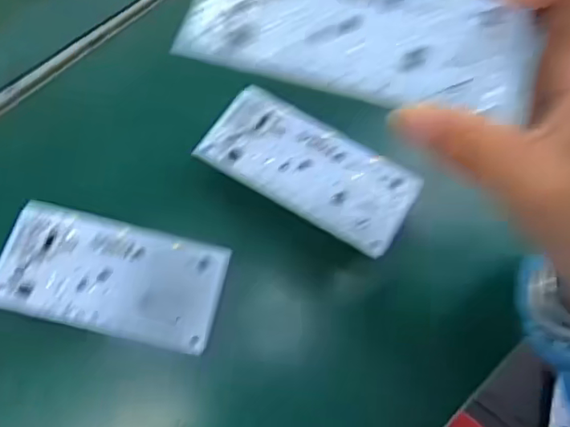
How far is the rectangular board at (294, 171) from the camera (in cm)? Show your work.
Edge pixels: (217, 119), (402, 225)
Physical size ≈ 11.9 cm
Apparent size = √((402 − 217)² + (225 − 119)²) = 213 px
Focal length ≈ 580 px
Depth = focal length × physical size ÷ apparent size = 580 × 11.9 ÷ 213 = 32.4 cm
